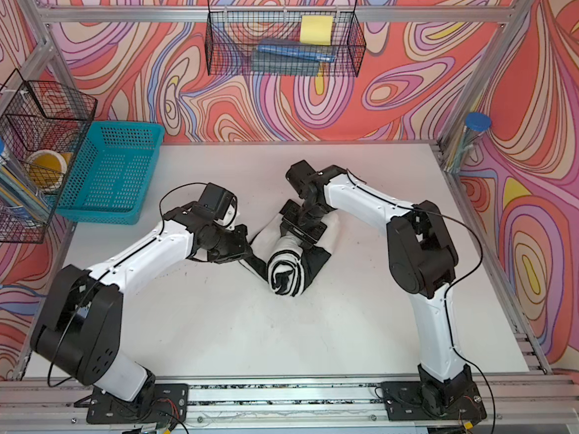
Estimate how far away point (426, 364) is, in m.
0.662
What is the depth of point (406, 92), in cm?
111.9
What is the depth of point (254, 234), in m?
0.990
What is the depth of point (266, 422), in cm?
73.5
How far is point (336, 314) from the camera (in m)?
0.872
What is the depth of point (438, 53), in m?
1.018
